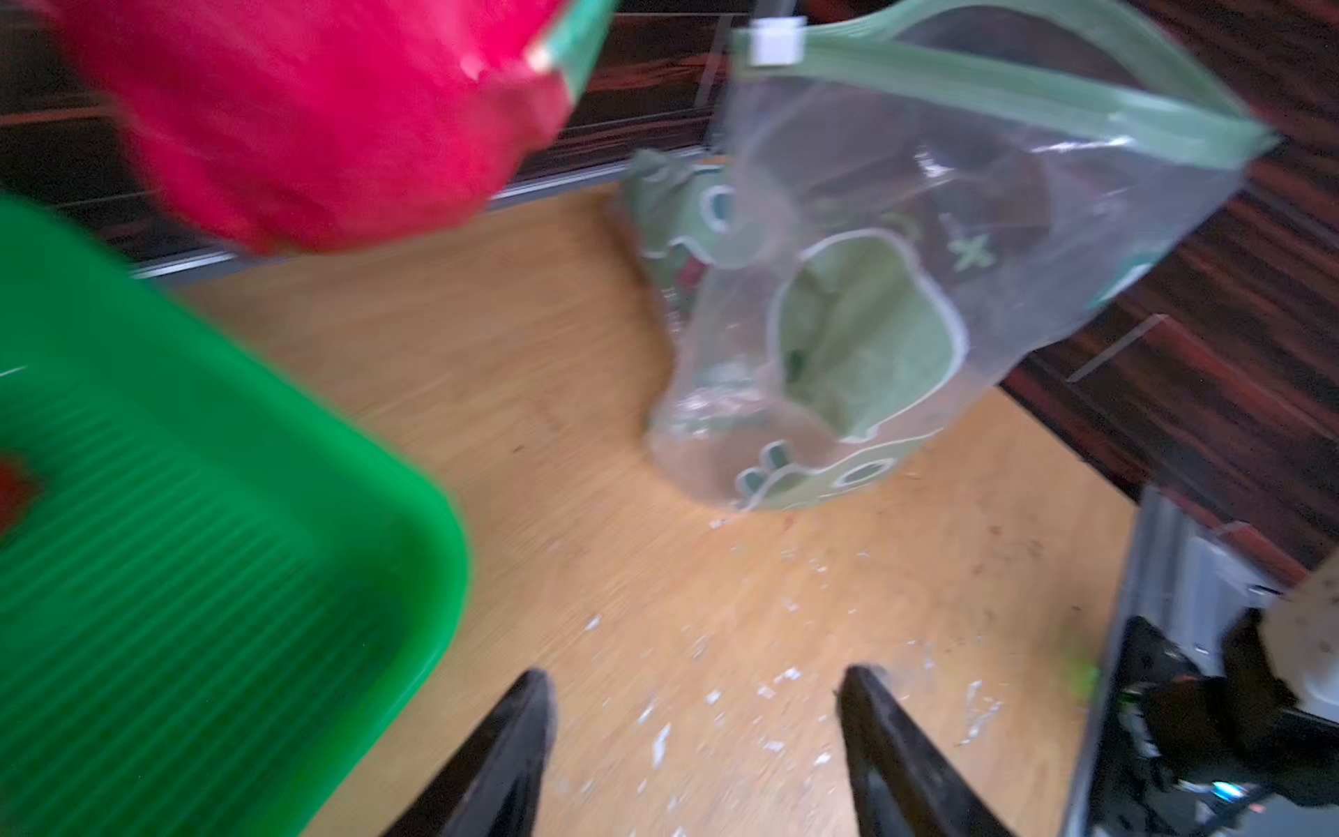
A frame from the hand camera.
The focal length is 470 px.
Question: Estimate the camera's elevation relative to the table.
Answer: 331 mm

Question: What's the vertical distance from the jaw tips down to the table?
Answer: 228 mm

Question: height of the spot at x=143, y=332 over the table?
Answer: 88 mm

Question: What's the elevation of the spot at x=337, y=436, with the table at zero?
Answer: 94 mm

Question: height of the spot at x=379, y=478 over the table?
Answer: 90 mm

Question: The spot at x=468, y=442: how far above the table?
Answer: 0 mm

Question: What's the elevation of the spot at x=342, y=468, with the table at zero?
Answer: 82 mm

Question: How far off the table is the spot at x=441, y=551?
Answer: 93 mm

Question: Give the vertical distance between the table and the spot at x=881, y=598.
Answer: 0 mm

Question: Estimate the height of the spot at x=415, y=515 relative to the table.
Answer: 89 mm

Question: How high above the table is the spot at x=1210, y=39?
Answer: 317 mm

